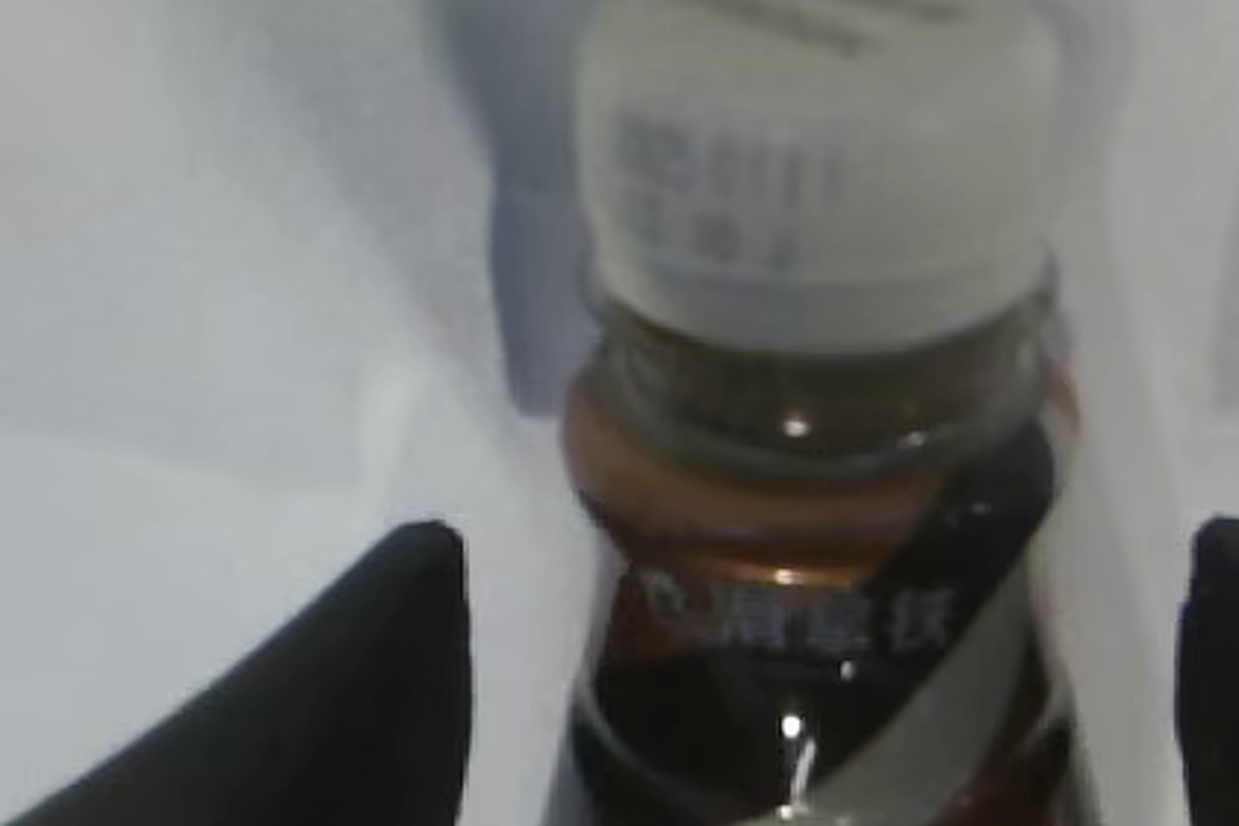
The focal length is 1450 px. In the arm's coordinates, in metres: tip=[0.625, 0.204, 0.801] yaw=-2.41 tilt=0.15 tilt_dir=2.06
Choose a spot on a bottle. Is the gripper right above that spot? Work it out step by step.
Bottle: at (818, 736)
Spot straight below the gripper: (827, 626)
Gap right in the image ~ -0.001 m
Gap up in the image ~ 0.011 m (measured in the arm's xy plane; from this camera angle, the point appears below the landing spot)
Image right, in the arm's axes = (cos(yaw), sin(yaw)) = (cos(-2.41), sin(-2.41)) = (-0.744, -0.668)
Image up, in the arm's axes = (-sin(yaw), cos(yaw)) = (0.668, -0.744)
Move = gap right * image right + gap up * image up = -0.001 * (-0.744, -0.668) + 0.011 * (0.668, -0.744) = (0.008, -0.008) m
New position = tip + move = (0.625, 0.204) + (0.008, -0.008) = (0.633, 0.196) m
Distance to move = sqrt(0.008**2 + (-0.008)**2) = 0.011 m
Lined up (within 0.02 m)? 0.011 < 0.02, so yes
